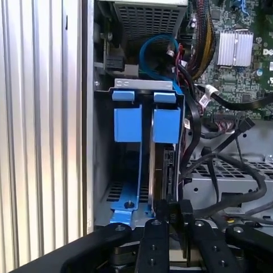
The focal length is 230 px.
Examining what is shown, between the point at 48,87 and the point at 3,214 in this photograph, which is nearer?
the point at 48,87

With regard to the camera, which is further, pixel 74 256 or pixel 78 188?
pixel 78 188

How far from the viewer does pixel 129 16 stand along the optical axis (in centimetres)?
17.6

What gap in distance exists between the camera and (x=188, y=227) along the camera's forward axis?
0.381 feet

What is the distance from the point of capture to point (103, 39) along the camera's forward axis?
0.18 m

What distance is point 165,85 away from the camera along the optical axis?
171 millimetres

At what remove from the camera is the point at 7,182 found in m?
0.35

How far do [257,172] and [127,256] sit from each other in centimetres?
21.1

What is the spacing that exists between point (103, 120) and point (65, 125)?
0.15 metres

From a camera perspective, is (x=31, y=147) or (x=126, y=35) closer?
(x=126, y=35)

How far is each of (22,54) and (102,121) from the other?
0.20 m

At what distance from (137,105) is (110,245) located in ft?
0.35

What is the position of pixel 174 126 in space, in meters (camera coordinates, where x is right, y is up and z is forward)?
(0.030, 0.008, 0.173)

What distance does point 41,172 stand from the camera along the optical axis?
344 mm

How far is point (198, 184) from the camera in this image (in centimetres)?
23.8

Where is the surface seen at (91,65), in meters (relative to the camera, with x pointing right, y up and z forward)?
(-0.030, 0.049, 0.157)

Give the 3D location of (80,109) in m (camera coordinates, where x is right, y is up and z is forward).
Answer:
(-0.079, 0.039, 0.331)

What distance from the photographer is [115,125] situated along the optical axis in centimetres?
17.4

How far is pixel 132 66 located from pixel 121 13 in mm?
57

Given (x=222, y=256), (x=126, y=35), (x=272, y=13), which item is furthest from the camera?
(x=272, y=13)

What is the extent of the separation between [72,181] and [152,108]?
219mm

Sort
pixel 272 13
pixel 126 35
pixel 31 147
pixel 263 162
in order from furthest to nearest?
pixel 31 147 > pixel 263 162 > pixel 272 13 > pixel 126 35

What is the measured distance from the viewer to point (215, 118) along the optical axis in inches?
11.80
